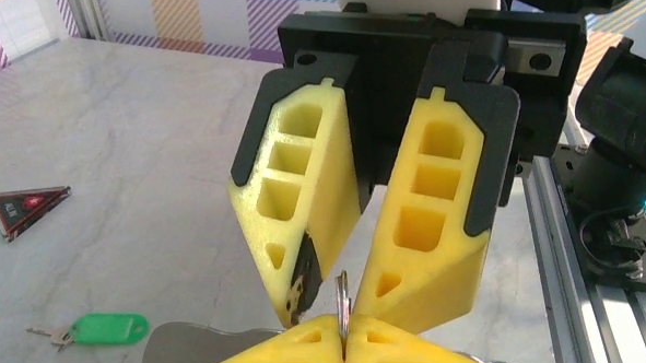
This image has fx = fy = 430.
Scanning the photo from top to bottom, do you reach the dark red-edged triangle after the green key near (93,329)?

no

After spinning the image half a turn, is the dark red-edged triangle on the left-hand side?

no

Would swinging the camera right bring the dark red-edged triangle closer to the middle of the image?

no

